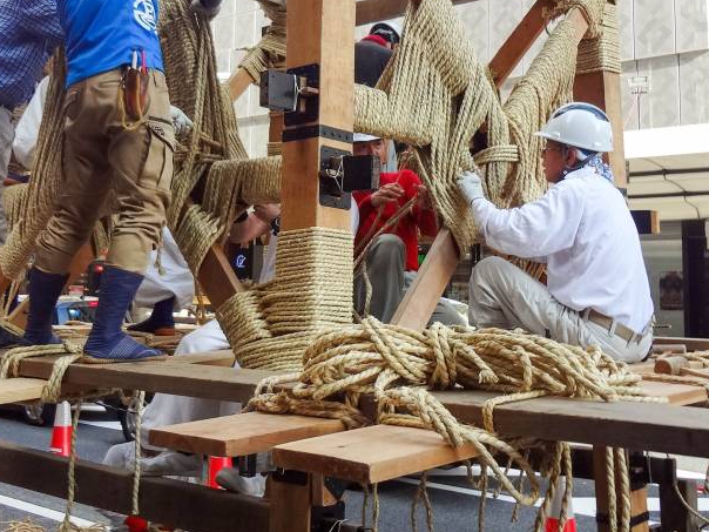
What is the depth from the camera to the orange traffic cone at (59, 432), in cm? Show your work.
Edges: (64, 400), (59, 455)
Real size across the line of sight ~ 40.1 cm
Size in the image = sqrt((64 - 59)**2 + (455 - 400)**2) = 55 px
Focal length ~ 990 px
Depth = focal length * real size / size in the image = 990 * 40.1 / 55 = 721.8 cm
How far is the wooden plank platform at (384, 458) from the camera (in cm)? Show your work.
Edges: (272, 452), (473, 455)
Real size across the line of sight ~ 39.4 cm
Size in the image = sqrt((473 - 272)**2 + (455 - 452)**2) = 201 px
Depth = focal length * real size / size in the image = 990 * 39.4 / 201 = 194.1 cm
